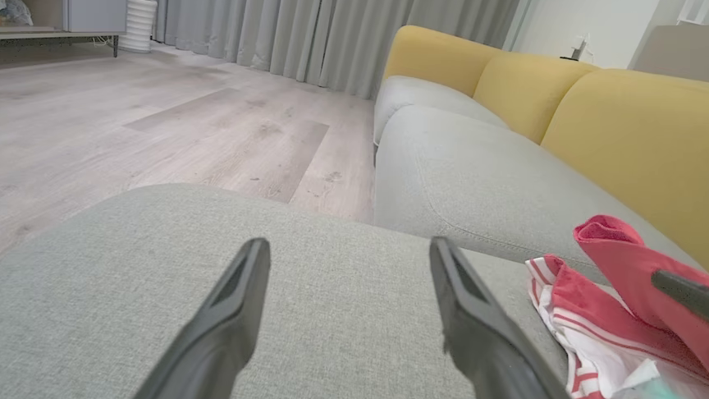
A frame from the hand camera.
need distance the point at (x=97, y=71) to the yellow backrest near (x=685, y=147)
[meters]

2.54 m.

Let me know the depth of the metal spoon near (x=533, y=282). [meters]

Not in this picture.

